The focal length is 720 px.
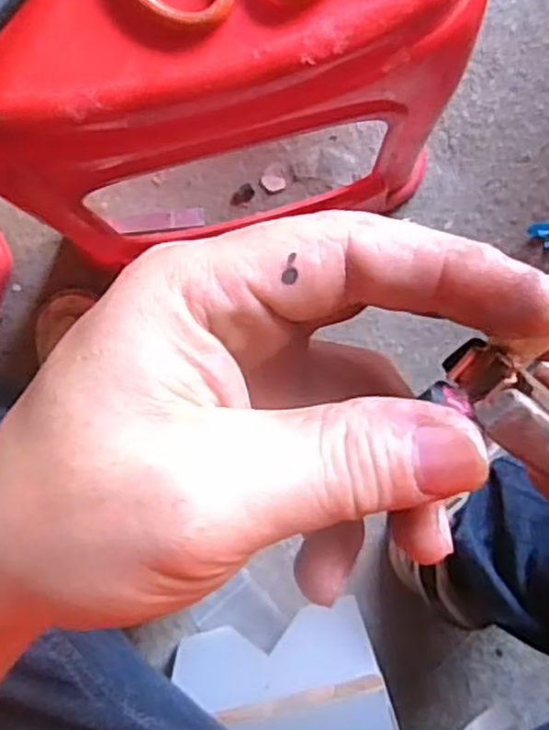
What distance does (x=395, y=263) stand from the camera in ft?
0.493

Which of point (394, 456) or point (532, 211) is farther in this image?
point (532, 211)

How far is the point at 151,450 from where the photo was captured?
14.5 centimetres

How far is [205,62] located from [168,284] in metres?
0.144

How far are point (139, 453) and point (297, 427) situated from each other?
0.109 feet

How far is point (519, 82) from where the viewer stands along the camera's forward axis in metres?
0.670

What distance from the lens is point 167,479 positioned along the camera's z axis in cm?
14.3

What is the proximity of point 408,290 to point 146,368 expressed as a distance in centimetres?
5.7

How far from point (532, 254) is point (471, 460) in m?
0.582

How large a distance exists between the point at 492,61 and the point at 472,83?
28 millimetres

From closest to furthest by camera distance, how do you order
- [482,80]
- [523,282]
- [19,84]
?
[523,282] → [19,84] → [482,80]

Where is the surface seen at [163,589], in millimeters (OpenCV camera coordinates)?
(-22, 43, 150)

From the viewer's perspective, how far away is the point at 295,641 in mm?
669

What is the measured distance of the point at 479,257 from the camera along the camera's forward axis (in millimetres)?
148

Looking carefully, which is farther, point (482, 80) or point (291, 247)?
point (482, 80)

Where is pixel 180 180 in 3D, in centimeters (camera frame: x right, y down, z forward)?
(-9.2, -18.0, 68.1)

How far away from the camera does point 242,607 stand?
729mm

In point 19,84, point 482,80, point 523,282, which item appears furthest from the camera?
point 482,80

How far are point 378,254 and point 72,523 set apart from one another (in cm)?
8.2

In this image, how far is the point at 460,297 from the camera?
0.494 ft

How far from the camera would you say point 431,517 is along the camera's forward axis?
169 mm

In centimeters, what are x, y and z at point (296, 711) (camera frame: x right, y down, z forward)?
(1.3, 22.5, 52.3)
